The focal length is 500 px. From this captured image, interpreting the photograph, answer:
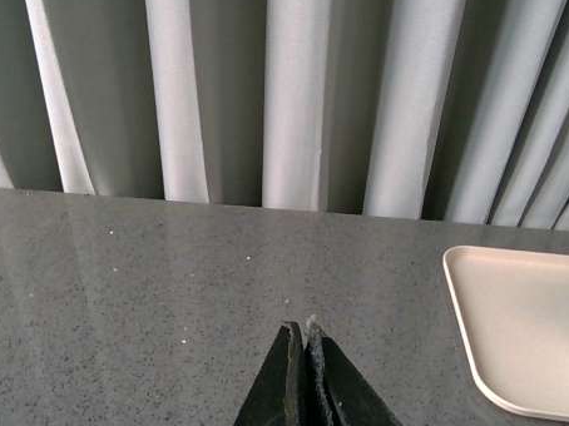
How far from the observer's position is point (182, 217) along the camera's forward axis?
616 millimetres

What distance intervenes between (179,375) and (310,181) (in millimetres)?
308

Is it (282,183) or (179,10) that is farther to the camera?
(282,183)

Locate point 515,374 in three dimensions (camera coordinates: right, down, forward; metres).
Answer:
(0.192, 0.134, 0.420)

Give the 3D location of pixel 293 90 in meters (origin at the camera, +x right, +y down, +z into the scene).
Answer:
(0.010, -0.134, 0.558)

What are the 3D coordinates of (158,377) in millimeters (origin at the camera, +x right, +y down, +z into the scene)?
(-101, 133, 391)

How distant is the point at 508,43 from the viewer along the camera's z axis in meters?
0.53

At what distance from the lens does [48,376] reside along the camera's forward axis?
1.265 feet

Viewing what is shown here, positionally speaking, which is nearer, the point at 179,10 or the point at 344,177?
the point at 179,10

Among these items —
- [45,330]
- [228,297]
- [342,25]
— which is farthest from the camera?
[342,25]

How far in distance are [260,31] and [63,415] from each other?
1.432ft

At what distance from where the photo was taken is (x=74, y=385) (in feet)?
1.25

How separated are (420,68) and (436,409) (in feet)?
1.11

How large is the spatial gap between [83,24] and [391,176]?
0.39 m

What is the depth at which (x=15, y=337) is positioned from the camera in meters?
0.42

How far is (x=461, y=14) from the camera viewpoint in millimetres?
505

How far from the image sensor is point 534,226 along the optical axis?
64.3cm

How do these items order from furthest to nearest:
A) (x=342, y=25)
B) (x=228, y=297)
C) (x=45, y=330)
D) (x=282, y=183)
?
(x=282, y=183) → (x=342, y=25) → (x=228, y=297) → (x=45, y=330)

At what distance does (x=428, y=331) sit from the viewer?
0.46m

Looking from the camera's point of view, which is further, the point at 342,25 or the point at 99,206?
the point at 99,206

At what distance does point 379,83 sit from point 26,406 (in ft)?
1.58

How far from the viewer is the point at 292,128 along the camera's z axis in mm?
583

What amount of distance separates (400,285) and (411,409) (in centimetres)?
15.8
